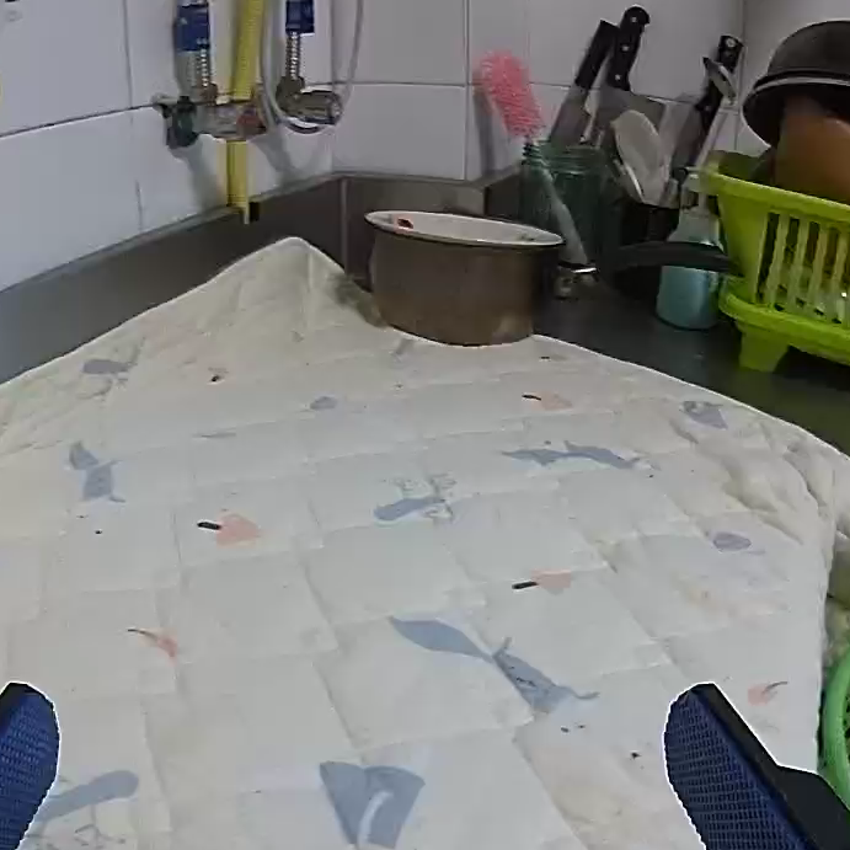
Would the NumPy slice img[:, img.shape[1] // 2:] include the part of the white quilted cloth at [230, 616]? no
After exchanging the two side halves of this picture, would the left half contain the part of the white quilted cloth at [230, 616]? no
